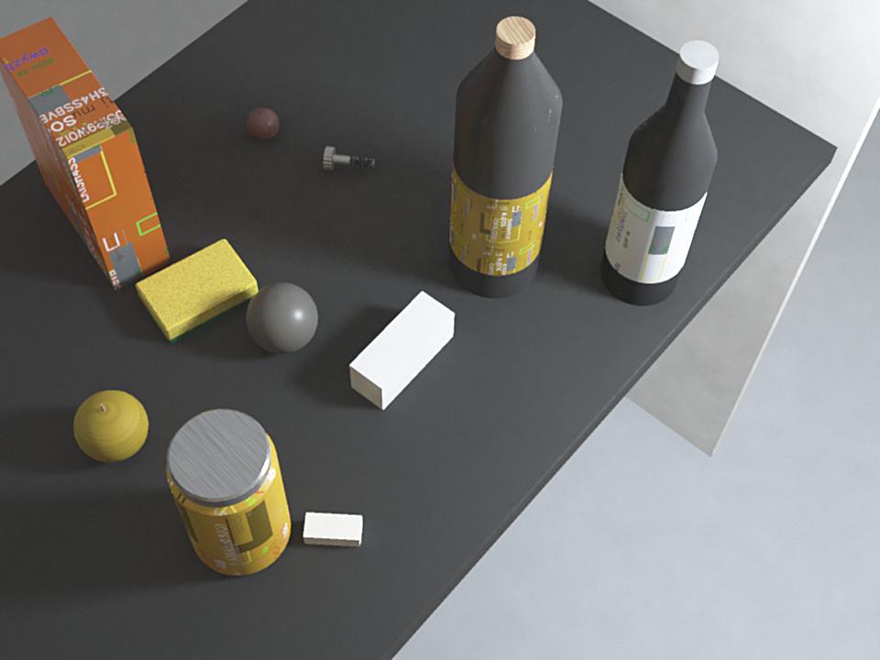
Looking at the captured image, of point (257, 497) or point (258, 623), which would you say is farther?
point (258, 623)

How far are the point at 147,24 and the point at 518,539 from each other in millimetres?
1295

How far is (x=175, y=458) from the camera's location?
93.3cm

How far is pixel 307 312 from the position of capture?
44.16 inches

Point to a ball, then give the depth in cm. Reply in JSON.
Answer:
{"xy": [281, 318], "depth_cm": 110.9}

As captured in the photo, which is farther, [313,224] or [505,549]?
[505,549]

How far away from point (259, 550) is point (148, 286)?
0.980 ft

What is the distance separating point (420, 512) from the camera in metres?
1.078

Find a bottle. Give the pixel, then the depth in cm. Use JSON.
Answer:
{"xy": [502, 165], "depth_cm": 102.5}

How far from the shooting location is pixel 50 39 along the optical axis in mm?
1093

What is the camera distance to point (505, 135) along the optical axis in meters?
0.996

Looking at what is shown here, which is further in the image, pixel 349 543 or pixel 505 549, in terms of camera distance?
pixel 505 549

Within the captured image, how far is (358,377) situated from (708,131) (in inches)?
14.60

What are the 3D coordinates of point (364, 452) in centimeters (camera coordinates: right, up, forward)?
(-6.8, -10.9, 110.7)

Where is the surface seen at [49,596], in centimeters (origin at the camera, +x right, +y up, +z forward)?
(-32.6, -22.2, 103.2)

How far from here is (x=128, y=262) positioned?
1.172m

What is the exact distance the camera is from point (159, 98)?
4.339 ft

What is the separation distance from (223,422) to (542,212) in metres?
0.353

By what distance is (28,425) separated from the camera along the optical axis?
3.657 feet
